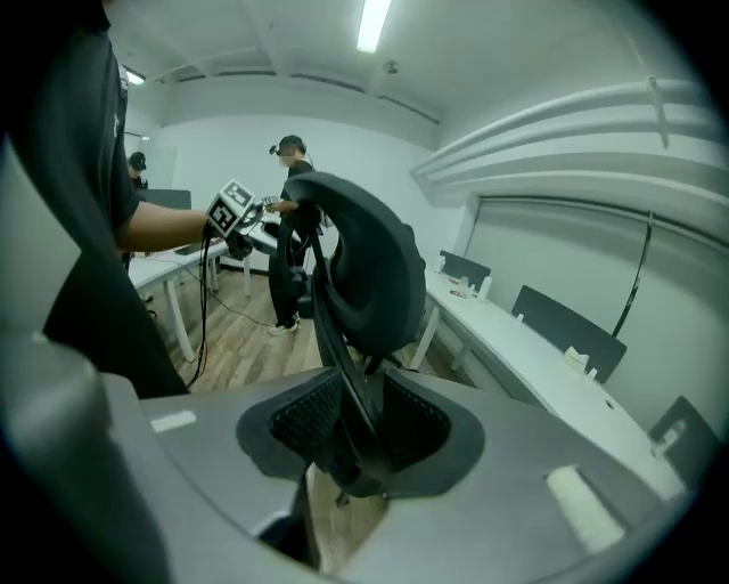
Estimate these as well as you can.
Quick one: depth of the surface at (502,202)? 1.40 meters
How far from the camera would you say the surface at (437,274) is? 1.77 meters
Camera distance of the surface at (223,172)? 1.79 meters
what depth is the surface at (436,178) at 2.07 meters
